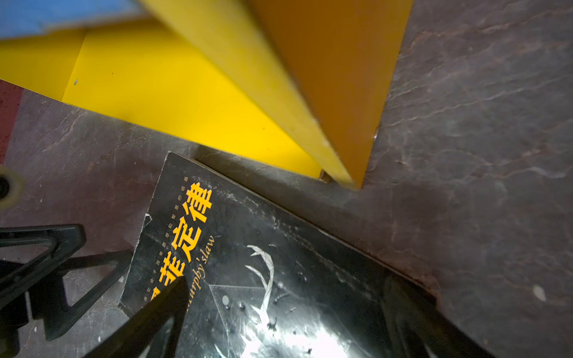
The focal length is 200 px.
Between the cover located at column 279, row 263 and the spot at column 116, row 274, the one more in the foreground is the cover located at column 279, row 263.
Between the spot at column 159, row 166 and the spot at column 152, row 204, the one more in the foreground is the spot at column 152, row 204.
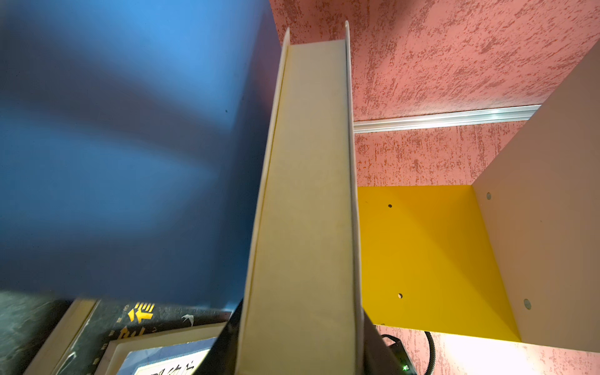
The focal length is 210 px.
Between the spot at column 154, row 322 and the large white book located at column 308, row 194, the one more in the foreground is the large white book located at column 308, row 194.
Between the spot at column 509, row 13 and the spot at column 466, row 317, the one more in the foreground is the spot at column 466, row 317.
